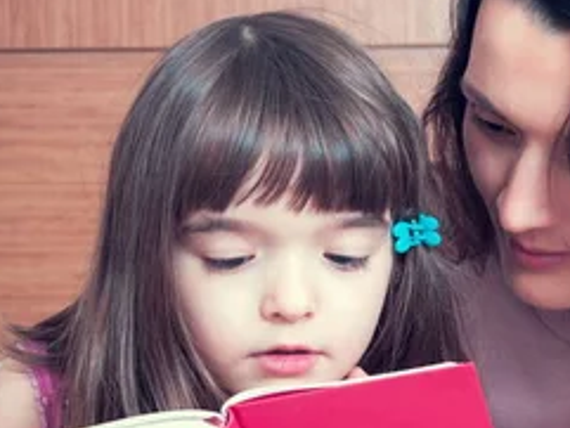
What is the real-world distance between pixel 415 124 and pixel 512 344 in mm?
276

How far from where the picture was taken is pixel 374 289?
118 cm

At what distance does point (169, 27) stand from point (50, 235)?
0.43 metres

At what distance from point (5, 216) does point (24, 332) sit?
4.51ft

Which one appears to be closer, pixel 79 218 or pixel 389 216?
pixel 389 216

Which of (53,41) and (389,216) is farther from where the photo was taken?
(53,41)

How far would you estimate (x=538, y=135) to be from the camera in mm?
1094

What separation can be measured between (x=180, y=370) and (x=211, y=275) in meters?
0.10

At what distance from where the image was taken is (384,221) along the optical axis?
1.20 metres

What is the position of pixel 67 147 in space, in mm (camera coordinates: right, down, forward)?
(-392, -119, 2716)

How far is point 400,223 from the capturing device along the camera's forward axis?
4.01ft

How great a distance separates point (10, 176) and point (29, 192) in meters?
0.05

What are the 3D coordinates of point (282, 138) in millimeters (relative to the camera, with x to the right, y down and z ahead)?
(-1, -59, 1156)

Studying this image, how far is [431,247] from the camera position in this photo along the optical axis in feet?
4.22

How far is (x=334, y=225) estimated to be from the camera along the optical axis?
3.78 feet

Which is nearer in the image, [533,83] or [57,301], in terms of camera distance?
[533,83]

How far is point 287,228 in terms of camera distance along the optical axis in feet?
3.70

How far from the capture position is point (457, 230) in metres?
1.39

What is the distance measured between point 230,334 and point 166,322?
7 cm

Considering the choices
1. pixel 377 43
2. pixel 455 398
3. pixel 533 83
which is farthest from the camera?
pixel 377 43

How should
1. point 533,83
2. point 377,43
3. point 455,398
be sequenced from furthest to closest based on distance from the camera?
point 377,43, point 533,83, point 455,398

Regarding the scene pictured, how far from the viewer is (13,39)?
8.94 feet

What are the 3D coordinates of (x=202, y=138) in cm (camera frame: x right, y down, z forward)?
(-6, -6, 117)
